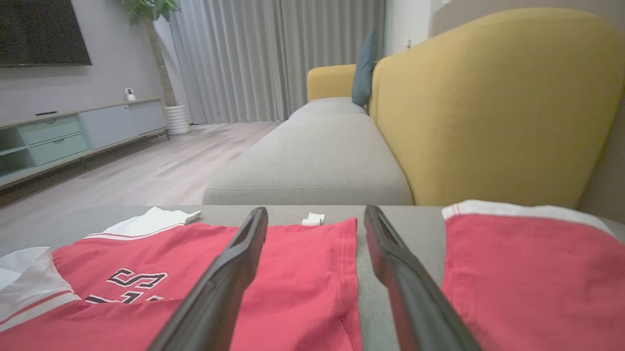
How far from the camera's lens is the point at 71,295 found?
23.2 centimetres

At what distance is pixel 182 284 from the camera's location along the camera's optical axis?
0.260m

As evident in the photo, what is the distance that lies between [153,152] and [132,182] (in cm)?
92.2

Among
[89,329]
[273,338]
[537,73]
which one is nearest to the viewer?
[273,338]

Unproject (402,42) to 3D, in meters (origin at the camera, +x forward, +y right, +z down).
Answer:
(2.187, 0.827, -1.411)

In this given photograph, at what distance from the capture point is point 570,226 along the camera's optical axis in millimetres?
206

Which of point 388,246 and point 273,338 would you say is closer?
point 388,246

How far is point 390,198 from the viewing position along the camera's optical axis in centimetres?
58.0

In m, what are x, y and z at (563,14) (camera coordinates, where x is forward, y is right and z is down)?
(0.367, 0.416, -0.301)

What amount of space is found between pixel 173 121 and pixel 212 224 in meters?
3.348

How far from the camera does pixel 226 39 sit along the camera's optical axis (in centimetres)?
337.4

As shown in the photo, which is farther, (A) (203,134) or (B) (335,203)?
(A) (203,134)

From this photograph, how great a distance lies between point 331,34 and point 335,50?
7.90 inches

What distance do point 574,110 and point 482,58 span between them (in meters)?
0.184

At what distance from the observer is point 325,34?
3206 mm

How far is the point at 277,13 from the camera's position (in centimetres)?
317.0

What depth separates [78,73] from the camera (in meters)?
2.152

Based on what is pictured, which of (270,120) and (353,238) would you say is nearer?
(353,238)

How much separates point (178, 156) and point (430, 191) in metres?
2.325

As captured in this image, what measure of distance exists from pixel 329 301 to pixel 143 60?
378.9cm

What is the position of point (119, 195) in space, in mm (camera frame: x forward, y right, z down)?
(1499, -1223, 5)

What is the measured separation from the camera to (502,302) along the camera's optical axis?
0.187 m

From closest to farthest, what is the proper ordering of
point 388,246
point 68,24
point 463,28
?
point 388,246
point 463,28
point 68,24
